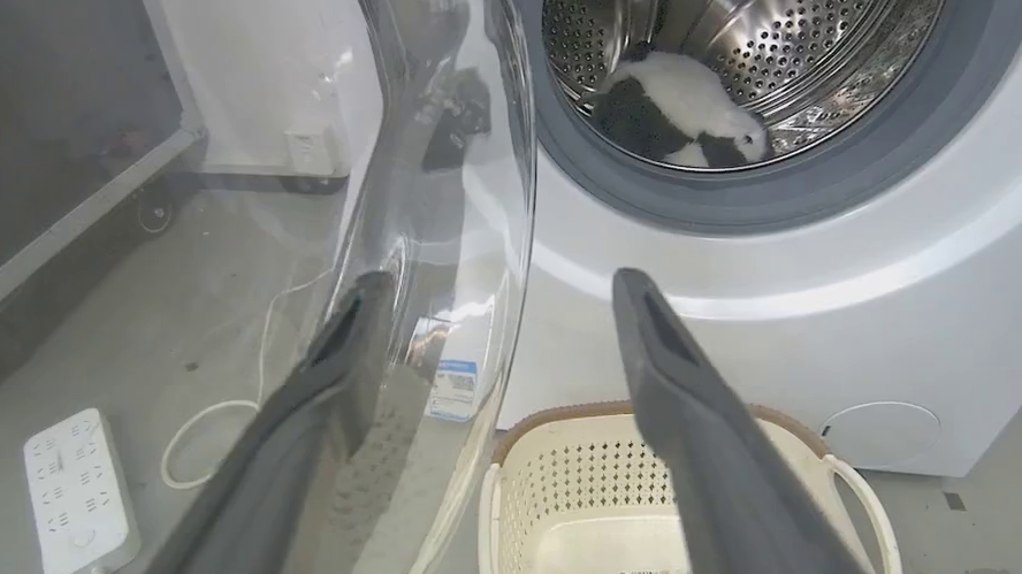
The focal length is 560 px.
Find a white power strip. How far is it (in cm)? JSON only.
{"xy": [76, 495], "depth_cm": 64.2}
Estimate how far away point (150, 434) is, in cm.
74.4
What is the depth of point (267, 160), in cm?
119.9
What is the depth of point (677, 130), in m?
0.616
